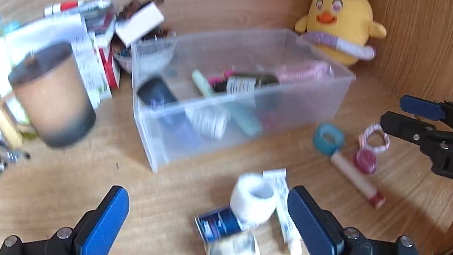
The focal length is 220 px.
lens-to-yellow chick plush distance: 30.2 cm.
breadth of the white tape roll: 4.1 cm.
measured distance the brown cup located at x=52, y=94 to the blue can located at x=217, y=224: 21.0 cm.
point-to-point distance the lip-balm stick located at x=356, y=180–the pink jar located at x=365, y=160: 3.3 cm.
